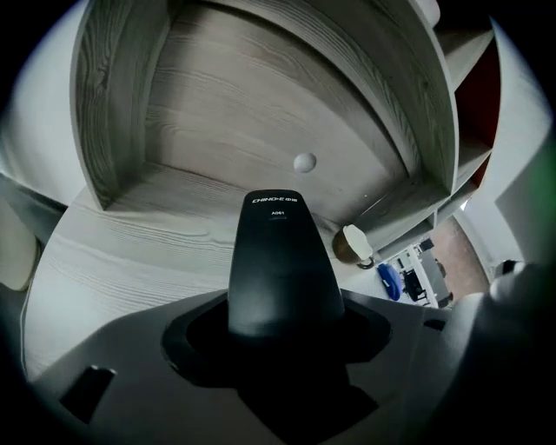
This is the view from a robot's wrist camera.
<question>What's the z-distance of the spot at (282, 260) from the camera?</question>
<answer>9.7 centimetres</answer>
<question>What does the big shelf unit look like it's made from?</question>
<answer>It seems to be made of wood or a wood-grain board.</answer>
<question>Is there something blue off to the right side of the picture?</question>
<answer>Yes, there is a blue object near the right side.</answer>
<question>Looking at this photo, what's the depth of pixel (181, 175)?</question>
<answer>20.1 centimetres</answer>
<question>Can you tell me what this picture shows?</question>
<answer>A wide, curved view looks over a black device toward a pale wood-grain shelf with a small round white thing, a cup-like object, and some blue and white items off to the right.</answer>
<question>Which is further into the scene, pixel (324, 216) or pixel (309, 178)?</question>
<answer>Pixel (324, 216)</answer>
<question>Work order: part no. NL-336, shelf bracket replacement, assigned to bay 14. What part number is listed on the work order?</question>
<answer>The part number listed is NL-336.</answer>
